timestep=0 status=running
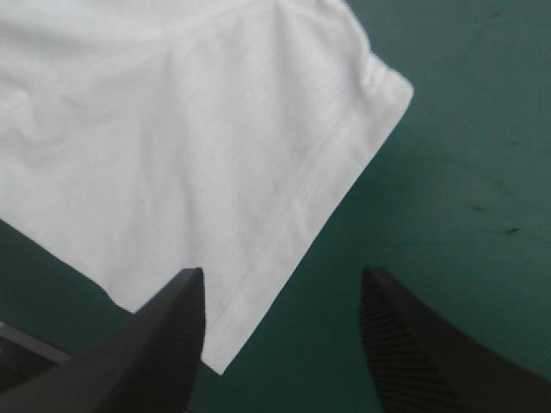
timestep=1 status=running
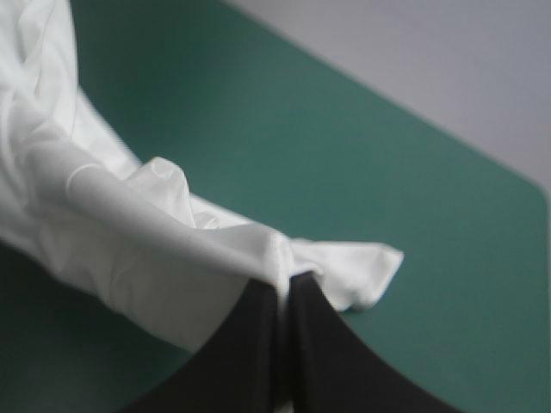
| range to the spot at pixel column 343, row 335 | 84 mm |
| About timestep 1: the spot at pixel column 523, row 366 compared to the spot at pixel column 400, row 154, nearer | the spot at pixel column 523, row 366 |
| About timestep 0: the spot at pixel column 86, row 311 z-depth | 252 mm |
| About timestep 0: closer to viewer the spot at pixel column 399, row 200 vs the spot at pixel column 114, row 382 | the spot at pixel column 114, row 382 |
